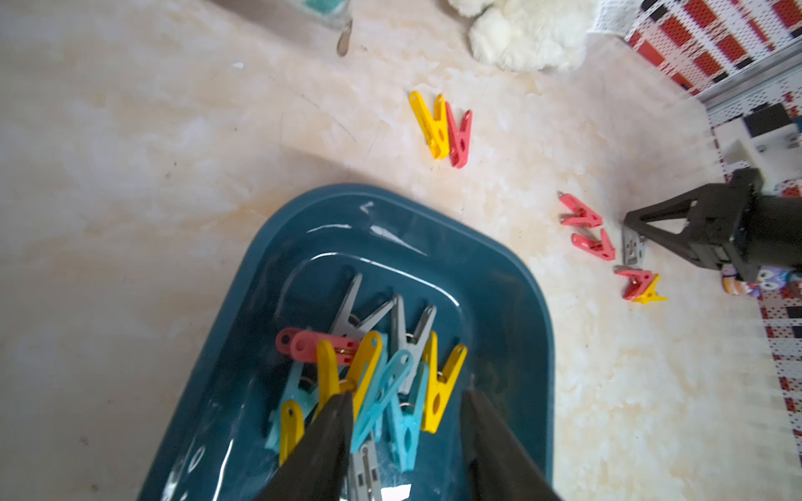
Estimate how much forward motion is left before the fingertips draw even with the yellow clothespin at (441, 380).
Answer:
7 centimeters
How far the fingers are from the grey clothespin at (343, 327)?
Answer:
8 centimeters
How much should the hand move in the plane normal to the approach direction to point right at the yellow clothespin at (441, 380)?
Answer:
Right by 2 centimeters; down by 7 centimeters
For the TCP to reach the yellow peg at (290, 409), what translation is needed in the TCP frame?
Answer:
Left by 5 centimeters; down by 4 centimeters; forward by 2 centimeters
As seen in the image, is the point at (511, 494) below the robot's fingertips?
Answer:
Yes
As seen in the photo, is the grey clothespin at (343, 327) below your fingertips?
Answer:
No
